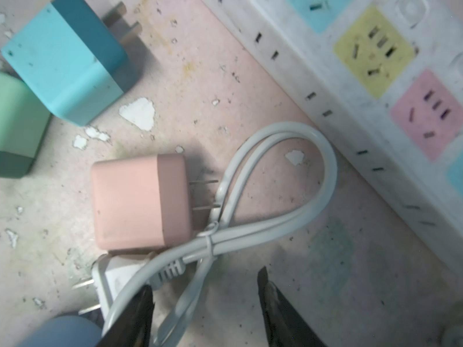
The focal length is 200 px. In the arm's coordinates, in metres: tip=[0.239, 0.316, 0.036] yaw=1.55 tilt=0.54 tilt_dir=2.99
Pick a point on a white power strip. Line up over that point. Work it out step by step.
White power strip: at (403, 133)
Going straight down, the gripper lands at: (201, 277)
Gap right in the picture ≈ 0.102 m
Gap up in the picture ≈ 0.075 m
Picture right, in the arm's axes = (cos(yaw), sin(yaw)) = (cos(1.55), sin(1.55)) = (0.021, 1.000)
Picture up, in the arm's axes = (-sin(yaw), cos(yaw)) = (-1.000, 0.021)
Move = gap right × picture right + gap up × picture up = 0.102 × (0.021, 1.000) + 0.075 × (-1.000, 0.021) = (-0.073, 0.104) m
Target = tip + move = (0.239, 0.316) + (-0.073, 0.104) = (0.166, 0.420) m
Distance to move = √((-0.073)² + 0.104²) = 0.127 m
Lined up before the move (within 0.02 m)? 0.127 ≥ 0.02, so no
